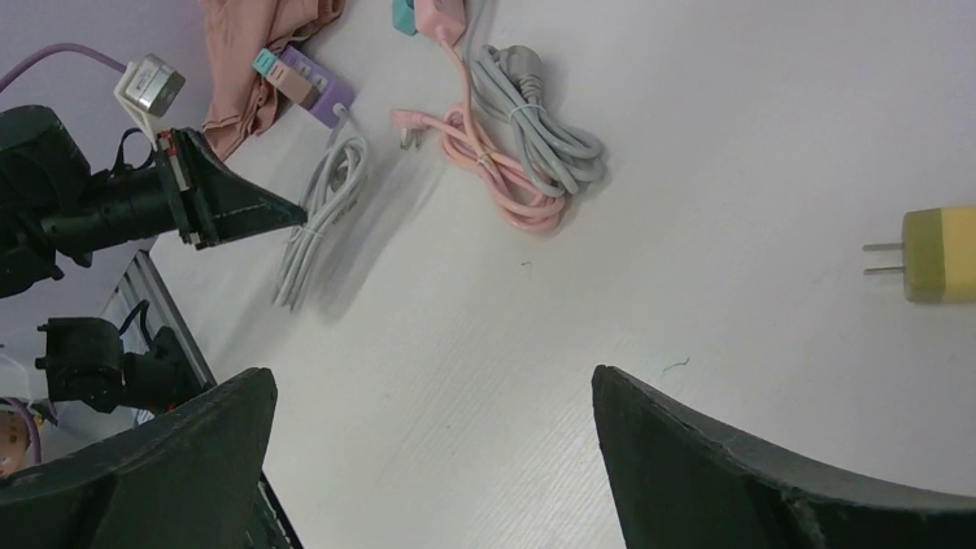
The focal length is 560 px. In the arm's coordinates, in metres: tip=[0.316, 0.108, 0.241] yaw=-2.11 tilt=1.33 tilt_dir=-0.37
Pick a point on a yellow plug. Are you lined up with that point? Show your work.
Yellow plug: at (945, 232)
Spot straight below the gripper: (667, 466)
Error right in the picture ≈ 0.147 m
Error up in the picture ≈ 0.090 m
Picture right, in the arm's axes = (cos(yaw), sin(yaw)) = (cos(-2.11), sin(-2.11)) = (-0.513, -0.858)
Picture up, in the arm's axes = (-sin(yaw), cos(yaw)) = (0.858, -0.513)
Move = error right × picture right + error up × picture up = 0.147 × (-0.513, -0.858) + 0.090 × (0.858, -0.513) = (0.002, -0.172) m
New position = tip + move = (0.316, 0.108) + (0.002, -0.172) = (0.318, -0.064) m
Length of the move = √(0.002² + (-0.172)²) = 0.172 m
Lined up (within 0.02 m)? 0.172 ≥ 0.02, so no
